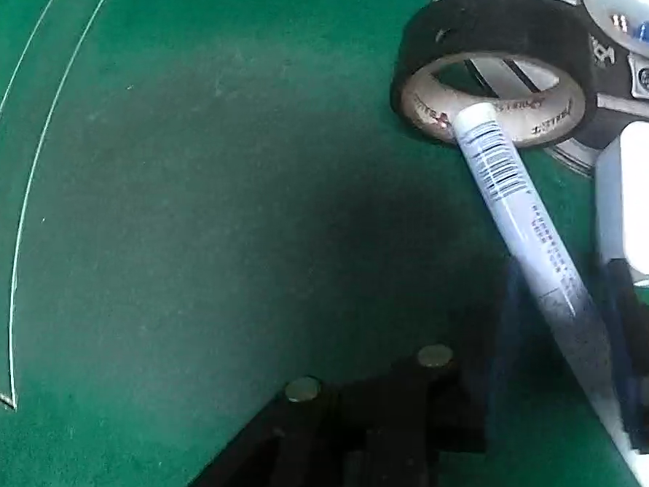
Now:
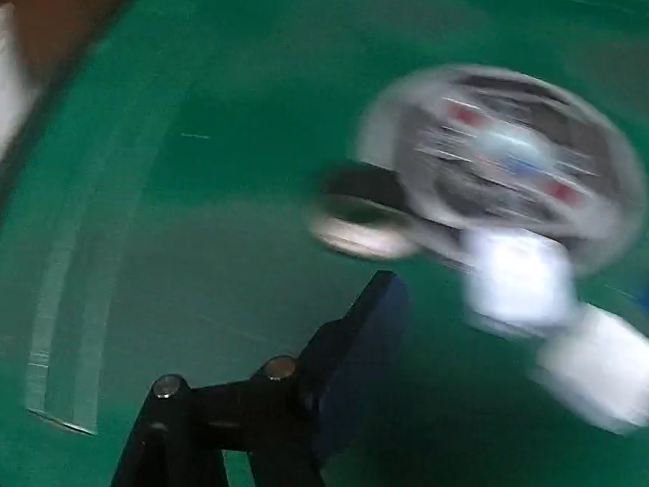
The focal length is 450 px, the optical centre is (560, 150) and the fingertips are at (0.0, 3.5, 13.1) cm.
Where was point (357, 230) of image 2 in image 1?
[442, 98]
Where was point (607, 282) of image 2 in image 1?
out of view
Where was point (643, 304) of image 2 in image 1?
out of view
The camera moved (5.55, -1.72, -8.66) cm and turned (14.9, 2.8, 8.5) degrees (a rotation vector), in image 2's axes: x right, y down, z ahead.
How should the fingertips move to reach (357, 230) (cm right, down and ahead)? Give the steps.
Match in image 1: (442, 98)
Lens distortion: too large to triangulate
Depth by eye ≈ 21.7 cm
Right of the camera ≈ -10.7 cm
Down from the camera ≈ 4.2 cm
From the fingertips = (right, down, depth) - fingertips = (-10.7, 4.2, 21.7) - (0.0, 3.5, 13.1) = (-10.7, 0.7, 8.6) cm
Between the fingers? no
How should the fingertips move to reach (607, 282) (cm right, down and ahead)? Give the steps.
Match in image 1: out of view, so can't triangulate
Depth by eye ≈ 25.9 cm
Right of the camera ≈ 2.8 cm
Down from the camera ≈ 7.8 cm
From the fingertips = (right, down, depth) - fingertips = (2.8, 7.8, 25.9) - (0.0, 3.5, 13.1) = (2.8, 4.3, 12.8) cm
Between the fingers? no
